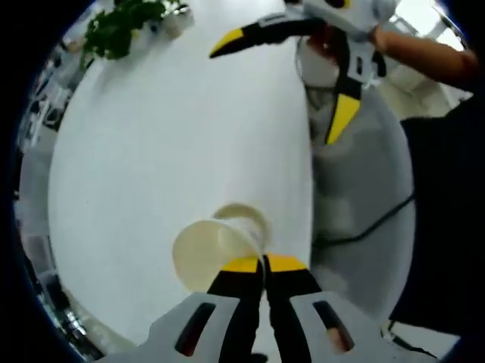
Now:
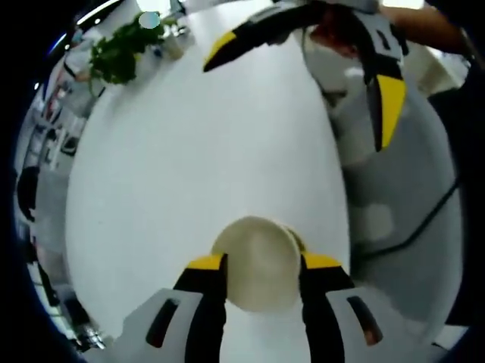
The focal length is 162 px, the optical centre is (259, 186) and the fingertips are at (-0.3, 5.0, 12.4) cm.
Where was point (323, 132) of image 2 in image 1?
[301, 133]
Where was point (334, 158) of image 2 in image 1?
[307, 157]
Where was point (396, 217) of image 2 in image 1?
[354, 214]
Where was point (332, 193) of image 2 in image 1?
[301, 189]
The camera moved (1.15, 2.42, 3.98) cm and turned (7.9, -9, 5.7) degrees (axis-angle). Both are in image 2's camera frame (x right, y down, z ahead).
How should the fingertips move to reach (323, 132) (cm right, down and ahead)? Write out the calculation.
In image 1: (301, 133)
Lens distortion: too large to triangulate
Depth by eye ≈ 25.6 cm
Right of the camera ≈ 11.2 cm
Down from the camera ≈ -9.4 cm
From the fingertips = (right, down, depth) - fingertips = (11.2, -9.4, 25.6) - (-0.3, 5.0, 12.4) = (11.5, -14.4, 13.2) cm
Between the fingers? no
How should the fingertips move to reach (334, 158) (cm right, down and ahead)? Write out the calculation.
In image 1: (307, 157)
Lens distortion: too large to triangulate
Depth by eye ≈ 24.3 cm
Right of the camera ≈ 12.4 cm
Down from the camera ≈ -4.6 cm
From the fingertips = (right, down, depth) - fingertips = (12.4, -4.6, 24.3) - (-0.3, 5.0, 12.4) = (12.7, -9.6, 11.9) cm
Between the fingers? no
